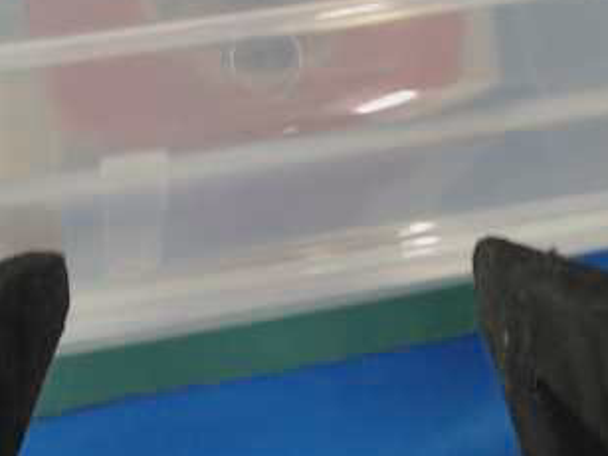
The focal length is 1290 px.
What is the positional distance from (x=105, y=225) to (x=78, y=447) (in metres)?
0.099

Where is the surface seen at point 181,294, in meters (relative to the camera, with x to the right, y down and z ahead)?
(-0.022, 0.012, 0.231)

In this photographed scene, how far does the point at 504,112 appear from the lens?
0.192m

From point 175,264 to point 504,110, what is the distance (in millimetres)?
70

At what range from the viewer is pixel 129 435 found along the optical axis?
11.42 inches

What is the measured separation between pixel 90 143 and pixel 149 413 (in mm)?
119

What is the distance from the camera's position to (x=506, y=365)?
5.69 inches

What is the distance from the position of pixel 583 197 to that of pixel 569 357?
0.424ft

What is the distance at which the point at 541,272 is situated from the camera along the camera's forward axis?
134 mm

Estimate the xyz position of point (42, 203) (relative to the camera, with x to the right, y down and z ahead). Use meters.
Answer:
(-0.039, -0.004, 0.192)

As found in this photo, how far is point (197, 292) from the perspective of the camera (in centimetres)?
23.2

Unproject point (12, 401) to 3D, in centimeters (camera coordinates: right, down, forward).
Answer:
(-3.1, 1.9, 13.7)

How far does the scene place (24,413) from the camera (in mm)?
141

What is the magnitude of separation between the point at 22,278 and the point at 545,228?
0.434 feet

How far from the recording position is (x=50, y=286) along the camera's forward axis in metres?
0.149

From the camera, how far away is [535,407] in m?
0.135

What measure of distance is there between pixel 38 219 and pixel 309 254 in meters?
0.057

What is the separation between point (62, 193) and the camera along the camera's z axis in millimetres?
191
